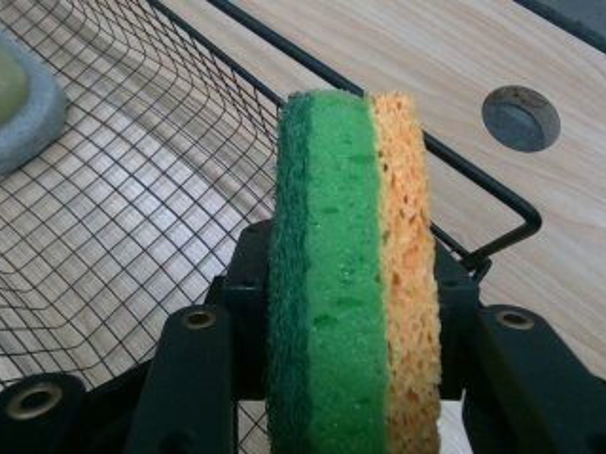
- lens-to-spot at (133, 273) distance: 8.4 in.
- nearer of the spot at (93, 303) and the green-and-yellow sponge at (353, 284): The green-and-yellow sponge at (353, 284).
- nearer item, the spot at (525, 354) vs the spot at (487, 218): The spot at (525, 354).
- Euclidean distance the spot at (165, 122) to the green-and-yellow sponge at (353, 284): 8.4 in.
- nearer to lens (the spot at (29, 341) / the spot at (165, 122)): The spot at (29, 341).
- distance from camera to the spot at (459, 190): 9.4 in.
